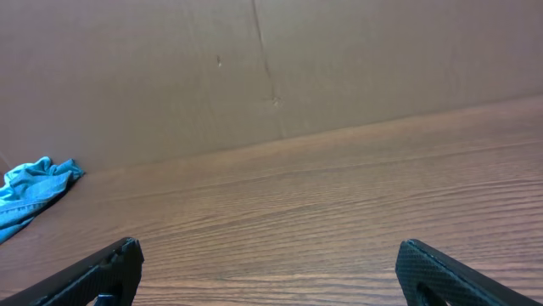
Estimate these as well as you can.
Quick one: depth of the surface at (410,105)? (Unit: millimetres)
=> 577 millimetres
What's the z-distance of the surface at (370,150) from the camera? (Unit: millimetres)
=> 503 millimetres
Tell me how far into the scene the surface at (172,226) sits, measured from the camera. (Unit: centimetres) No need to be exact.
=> 45 centimetres
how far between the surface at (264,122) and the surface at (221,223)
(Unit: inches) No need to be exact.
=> 11 inches
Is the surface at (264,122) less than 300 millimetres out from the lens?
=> no
